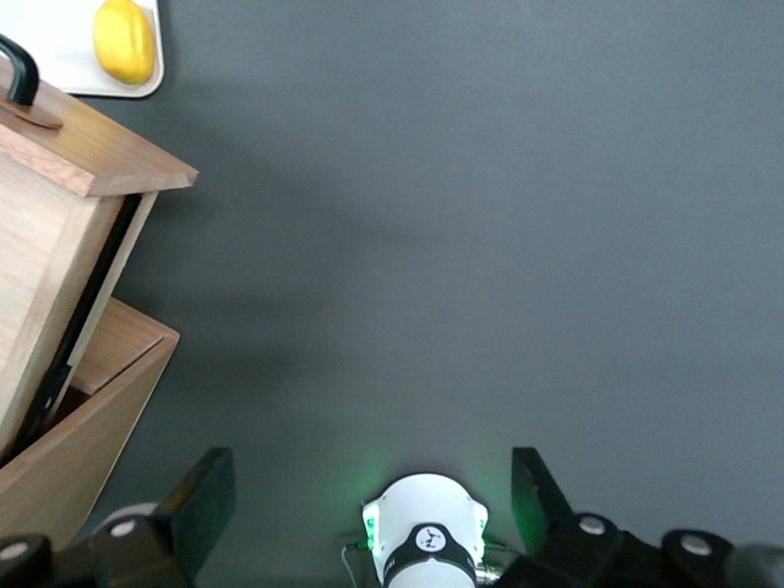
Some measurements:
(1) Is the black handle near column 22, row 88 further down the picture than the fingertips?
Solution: no
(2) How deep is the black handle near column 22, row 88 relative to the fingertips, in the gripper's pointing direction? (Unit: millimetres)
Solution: around 152 millimetres
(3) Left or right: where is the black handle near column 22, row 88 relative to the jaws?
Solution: left
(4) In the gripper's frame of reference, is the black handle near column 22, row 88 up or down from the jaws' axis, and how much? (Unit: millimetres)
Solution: 161 millimetres up
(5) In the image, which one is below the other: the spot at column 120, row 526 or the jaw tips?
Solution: the spot at column 120, row 526
